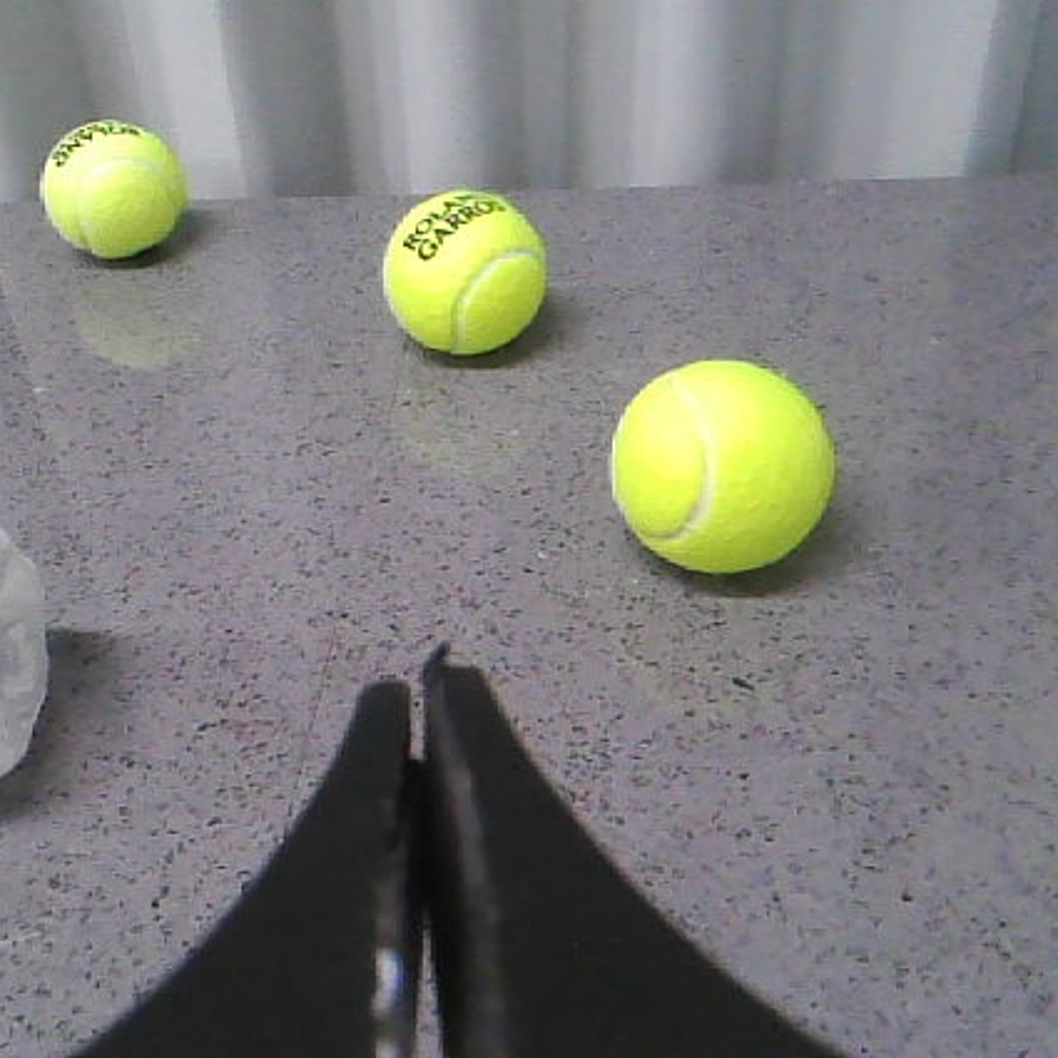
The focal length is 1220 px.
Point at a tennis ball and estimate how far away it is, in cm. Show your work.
Pixel: (723, 459)
Opposite edges: (611, 466), (835, 466)
Span in the image = 835 − 611 = 224 px
Actual span ≈ 6.6 cm
Depth = focal length × actual span ÷ span in the image = 1220 × 6.6 ÷ 224 = 35.9 cm
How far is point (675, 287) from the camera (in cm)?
55.2
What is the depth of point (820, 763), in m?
0.328
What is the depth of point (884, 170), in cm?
64.2
